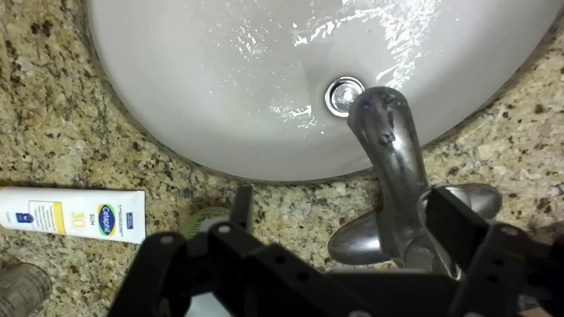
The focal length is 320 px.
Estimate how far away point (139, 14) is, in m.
0.278
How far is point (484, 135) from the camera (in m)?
0.268
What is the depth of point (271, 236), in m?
0.312
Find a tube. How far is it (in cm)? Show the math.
Position in the image: (72, 215)
Edge pixels: (72, 235), (73, 189)
Apparent span = √((73 - 72)² + (235 - 189)²) = 46 px
True span ≈ 4.6 cm
Depth = focal length × true span / apparent span = 320 × 4.6 / 46 = 32.0 cm
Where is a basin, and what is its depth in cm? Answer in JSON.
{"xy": [211, 106], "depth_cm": 29.6}
